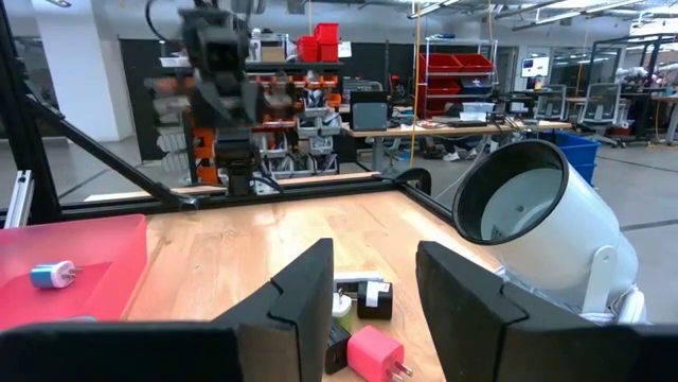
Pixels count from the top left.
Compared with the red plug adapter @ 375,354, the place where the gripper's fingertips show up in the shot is higher.
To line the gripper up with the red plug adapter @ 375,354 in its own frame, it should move 0.018 m right and 0.167 m down.
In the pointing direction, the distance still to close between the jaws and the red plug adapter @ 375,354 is 0.120 m.
